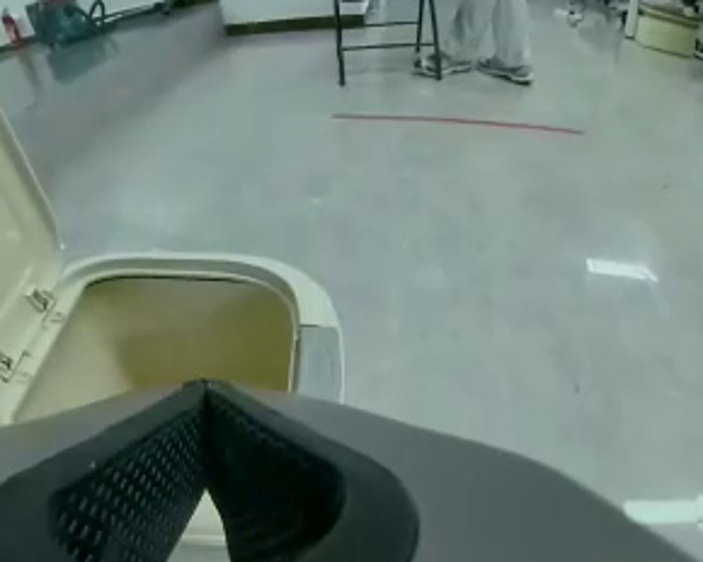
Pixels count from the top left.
How far back from the lens is the spot at x=56, y=178? Answer: About 1.01m.
Which is nearer to us in this shot, the spot at x=473, y=410 or the spot at x=359, y=163? Answer: The spot at x=473, y=410.
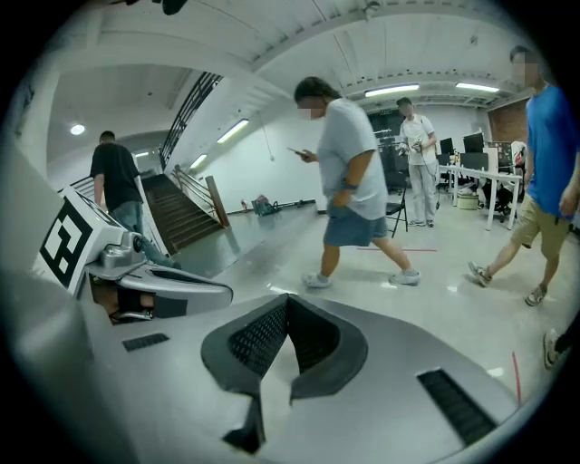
How far back from the lens is the spot at x=281, y=276? Answer: About 1.39m.
Which is nearer to us in this shot, the spot at x=304, y=148 or the spot at x=185, y=155? Answer: The spot at x=304, y=148.
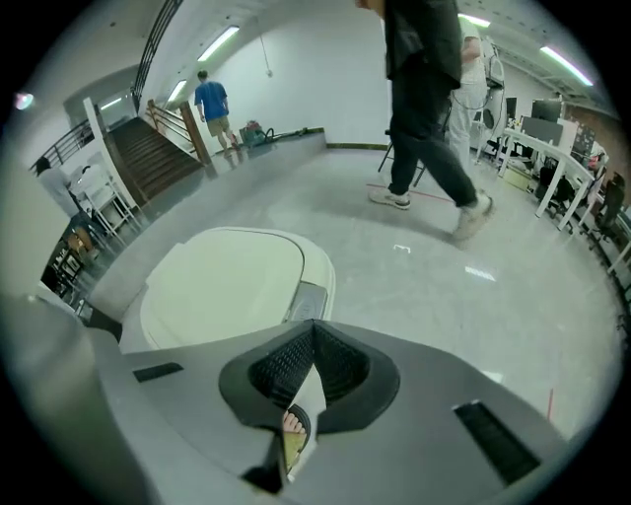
How far back from the lens is the spot at x=286, y=264? Answer: About 0.16m.
Which is nearer to us in this shot, the spot at x=200, y=198 or the spot at x=384, y=288? Answer: The spot at x=384, y=288.
